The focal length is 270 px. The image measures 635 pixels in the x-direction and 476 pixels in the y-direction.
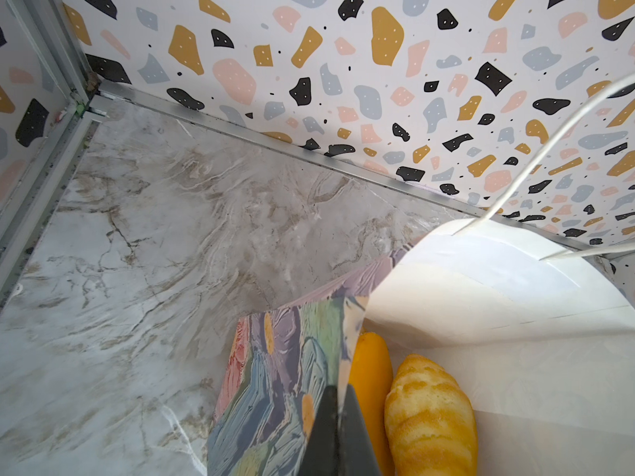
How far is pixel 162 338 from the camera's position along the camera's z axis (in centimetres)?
29.7

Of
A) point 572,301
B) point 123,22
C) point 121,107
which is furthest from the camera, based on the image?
point 121,107

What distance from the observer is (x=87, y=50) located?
0.379 meters

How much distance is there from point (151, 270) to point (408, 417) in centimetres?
30.2

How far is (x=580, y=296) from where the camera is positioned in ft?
0.468

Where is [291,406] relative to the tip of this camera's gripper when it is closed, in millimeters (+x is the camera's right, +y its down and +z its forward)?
(-16, 10, 16)

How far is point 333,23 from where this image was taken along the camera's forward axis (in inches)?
12.62

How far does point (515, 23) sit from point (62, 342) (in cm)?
57.6

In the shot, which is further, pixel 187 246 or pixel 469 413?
pixel 187 246

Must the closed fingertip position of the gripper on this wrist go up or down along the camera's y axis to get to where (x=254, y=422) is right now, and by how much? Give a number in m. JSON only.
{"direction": "down", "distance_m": 0.041}

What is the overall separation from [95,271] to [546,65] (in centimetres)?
58.8

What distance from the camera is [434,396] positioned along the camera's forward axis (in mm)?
169

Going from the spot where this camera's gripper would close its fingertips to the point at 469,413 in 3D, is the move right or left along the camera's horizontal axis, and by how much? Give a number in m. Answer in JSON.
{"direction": "right", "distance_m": 0.100}

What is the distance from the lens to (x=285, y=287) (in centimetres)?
36.0

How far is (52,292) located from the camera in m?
0.286

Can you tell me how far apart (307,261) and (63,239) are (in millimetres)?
271

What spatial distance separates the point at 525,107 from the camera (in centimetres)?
38.4

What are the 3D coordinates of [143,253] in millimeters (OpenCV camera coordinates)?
(-200, 18, 324)

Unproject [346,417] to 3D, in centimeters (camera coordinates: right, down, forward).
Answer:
(0.9, 4.8, 7.4)

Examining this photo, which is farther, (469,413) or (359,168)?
(359,168)

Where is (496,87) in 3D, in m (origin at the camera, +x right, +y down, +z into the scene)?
(0.252, -0.195, 0.364)

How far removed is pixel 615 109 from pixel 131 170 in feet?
2.234

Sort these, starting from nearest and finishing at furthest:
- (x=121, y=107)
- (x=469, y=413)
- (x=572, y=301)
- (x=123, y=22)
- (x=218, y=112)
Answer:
(x=572, y=301) < (x=469, y=413) < (x=123, y=22) < (x=121, y=107) < (x=218, y=112)

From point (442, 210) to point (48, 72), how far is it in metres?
0.624

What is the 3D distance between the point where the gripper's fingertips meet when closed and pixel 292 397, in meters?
0.026

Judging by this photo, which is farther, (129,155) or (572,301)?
(129,155)

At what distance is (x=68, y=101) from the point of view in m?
0.400
